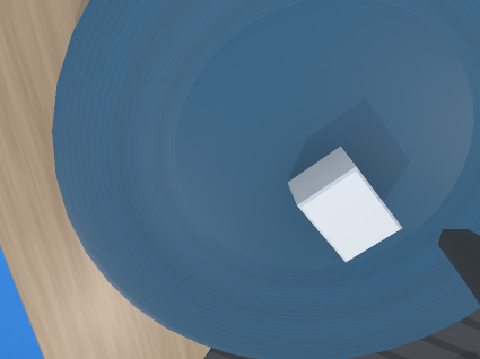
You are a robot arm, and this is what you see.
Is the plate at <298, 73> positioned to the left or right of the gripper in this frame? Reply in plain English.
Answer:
Measured against the claw, the plate at <298, 73> lies right.
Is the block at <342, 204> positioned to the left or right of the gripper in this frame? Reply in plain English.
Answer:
Measured against the claw, the block at <342, 204> lies right.
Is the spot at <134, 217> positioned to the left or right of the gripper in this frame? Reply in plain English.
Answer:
Measured against the claw, the spot at <134, 217> lies left.
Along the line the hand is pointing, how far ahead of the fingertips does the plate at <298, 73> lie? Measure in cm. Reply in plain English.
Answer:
The remaining forward travel before the fingers are even with the plate at <298, 73> is 9.4 centimetres.
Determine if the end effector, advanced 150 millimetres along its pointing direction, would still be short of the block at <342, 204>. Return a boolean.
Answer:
false
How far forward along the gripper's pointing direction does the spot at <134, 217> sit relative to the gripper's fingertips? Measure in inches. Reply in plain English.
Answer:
Looking down the gripper's axis, the fingertips are behind the spot at <134, 217> by 3.3 inches.
